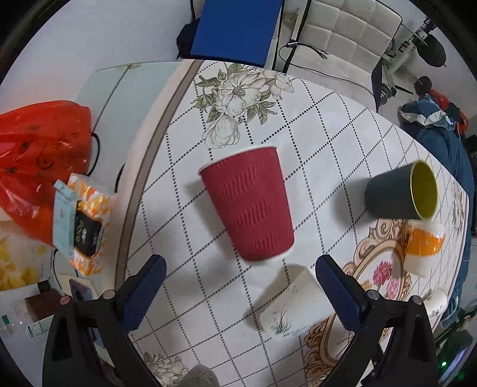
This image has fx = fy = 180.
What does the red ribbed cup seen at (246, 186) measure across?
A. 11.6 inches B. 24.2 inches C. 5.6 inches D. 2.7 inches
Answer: D.
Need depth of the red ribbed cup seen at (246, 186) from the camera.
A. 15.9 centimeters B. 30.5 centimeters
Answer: A.
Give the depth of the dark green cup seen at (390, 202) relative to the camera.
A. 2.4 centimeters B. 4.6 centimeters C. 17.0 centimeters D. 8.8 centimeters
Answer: C.
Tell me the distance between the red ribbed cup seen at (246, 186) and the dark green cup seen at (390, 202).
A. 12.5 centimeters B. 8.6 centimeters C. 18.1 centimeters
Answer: C.
